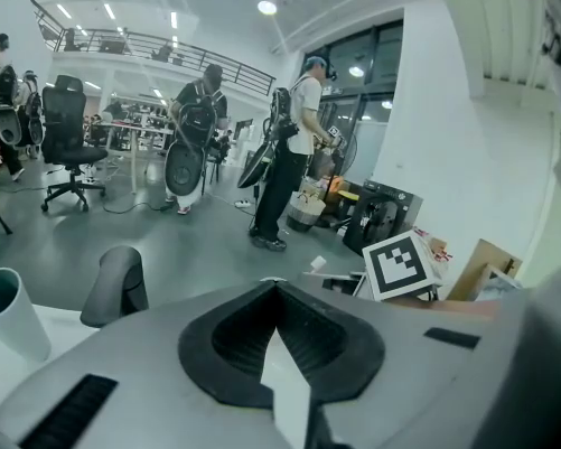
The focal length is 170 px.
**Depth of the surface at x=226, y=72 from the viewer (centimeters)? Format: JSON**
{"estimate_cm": 403.4}

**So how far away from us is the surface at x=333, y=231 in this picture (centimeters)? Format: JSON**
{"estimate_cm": 240.8}

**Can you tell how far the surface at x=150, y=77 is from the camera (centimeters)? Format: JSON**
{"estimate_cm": 309.6}

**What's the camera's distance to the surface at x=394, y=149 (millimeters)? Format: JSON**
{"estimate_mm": 2112}

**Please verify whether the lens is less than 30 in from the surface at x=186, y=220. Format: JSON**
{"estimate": false}

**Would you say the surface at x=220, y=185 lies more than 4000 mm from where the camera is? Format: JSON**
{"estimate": false}

